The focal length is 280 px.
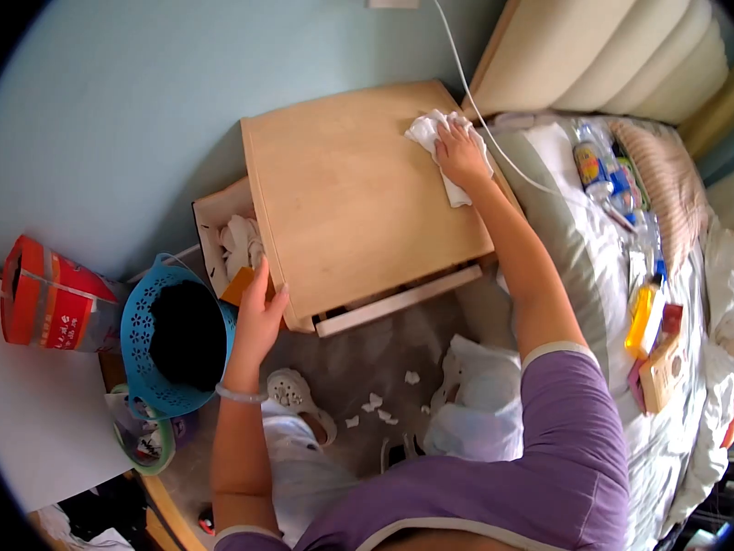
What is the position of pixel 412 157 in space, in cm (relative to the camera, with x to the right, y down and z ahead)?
(7.5, -19.5, 43.4)

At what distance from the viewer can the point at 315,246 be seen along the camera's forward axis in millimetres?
392

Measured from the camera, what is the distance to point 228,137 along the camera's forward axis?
0.470m

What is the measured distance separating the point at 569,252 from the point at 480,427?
32.5 cm

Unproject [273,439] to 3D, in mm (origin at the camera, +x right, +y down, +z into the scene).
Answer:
(-146, 252, 365)

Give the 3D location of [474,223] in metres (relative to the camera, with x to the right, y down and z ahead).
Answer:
(0.168, -0.082, 0.415)

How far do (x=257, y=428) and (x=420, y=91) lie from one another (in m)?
0.638

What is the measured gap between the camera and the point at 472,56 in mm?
391

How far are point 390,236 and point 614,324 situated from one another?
17.20 inches

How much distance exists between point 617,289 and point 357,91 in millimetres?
619

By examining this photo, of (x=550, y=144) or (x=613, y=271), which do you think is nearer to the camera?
(x=613, y=271)

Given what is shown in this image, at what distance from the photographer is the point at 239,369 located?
0.953 ft

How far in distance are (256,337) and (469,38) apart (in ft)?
2.064

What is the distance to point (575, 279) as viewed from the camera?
0.382 meters

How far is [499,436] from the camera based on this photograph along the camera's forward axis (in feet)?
1.122

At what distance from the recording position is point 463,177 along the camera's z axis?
400mm

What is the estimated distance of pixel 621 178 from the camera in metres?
0.382

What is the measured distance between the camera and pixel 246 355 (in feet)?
0.973

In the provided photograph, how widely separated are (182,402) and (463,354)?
68.7cm
